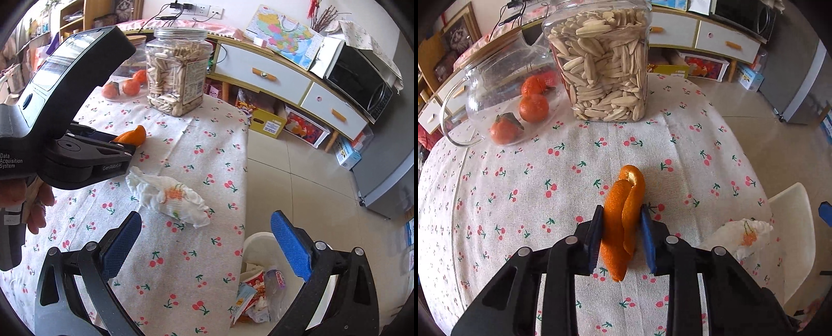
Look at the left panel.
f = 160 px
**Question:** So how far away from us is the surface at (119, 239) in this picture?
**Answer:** Looks like 7 cm.

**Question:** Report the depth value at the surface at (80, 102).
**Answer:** Estimated at 7 cm.

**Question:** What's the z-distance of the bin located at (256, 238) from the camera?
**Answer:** Maybe 22 cm.

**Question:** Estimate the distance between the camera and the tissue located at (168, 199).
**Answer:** It's about 15 cm away.

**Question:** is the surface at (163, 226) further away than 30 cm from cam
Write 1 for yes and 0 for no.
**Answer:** 0

